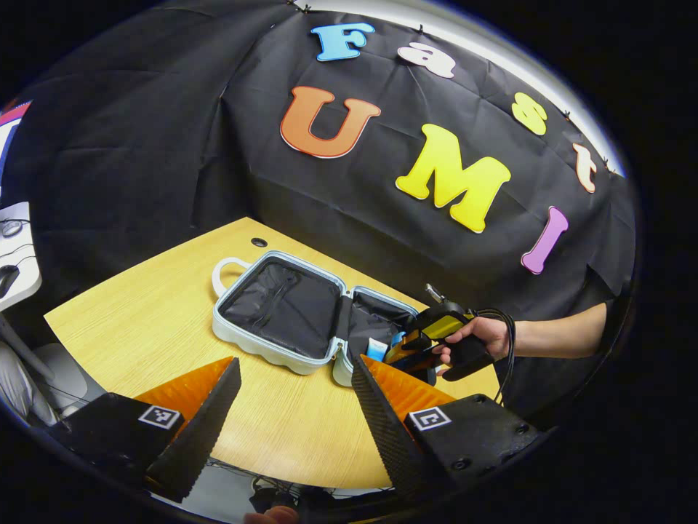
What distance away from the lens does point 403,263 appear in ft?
2.51

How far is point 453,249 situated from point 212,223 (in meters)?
0.88

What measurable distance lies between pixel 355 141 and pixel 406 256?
1.467ft

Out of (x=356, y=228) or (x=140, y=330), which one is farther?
(x=356, y=228)

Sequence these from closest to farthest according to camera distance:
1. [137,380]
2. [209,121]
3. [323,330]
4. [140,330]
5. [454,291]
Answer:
[137,380] → [140,330] → [323,330] → [209,121] → [454,291]

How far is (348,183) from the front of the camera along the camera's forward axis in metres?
0.68

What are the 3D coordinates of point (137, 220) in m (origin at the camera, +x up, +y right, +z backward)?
(0.165, -0.691, -0.512)

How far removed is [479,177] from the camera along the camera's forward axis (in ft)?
2.03

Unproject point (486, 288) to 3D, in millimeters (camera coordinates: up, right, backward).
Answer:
(-109, 533, -763)

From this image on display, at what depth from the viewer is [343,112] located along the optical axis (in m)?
0.59

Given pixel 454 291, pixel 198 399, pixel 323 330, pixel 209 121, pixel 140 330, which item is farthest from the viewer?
pixel 454 291

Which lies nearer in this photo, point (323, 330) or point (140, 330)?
point (140, 330)

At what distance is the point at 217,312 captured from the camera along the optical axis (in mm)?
284

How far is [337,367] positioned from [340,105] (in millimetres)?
794

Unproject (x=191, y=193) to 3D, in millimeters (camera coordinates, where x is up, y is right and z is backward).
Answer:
(287, -551, -652)

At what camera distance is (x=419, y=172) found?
0.64 metres

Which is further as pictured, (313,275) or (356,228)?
(356,228)

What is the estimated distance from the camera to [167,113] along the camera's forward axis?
0.38 meters

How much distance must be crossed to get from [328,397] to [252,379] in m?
0.13

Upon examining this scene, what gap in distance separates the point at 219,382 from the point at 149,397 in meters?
0.04

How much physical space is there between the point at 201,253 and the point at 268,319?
29.7 cm

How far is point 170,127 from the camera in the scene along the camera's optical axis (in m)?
0.43

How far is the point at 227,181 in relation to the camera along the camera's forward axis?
68.6 centimetres
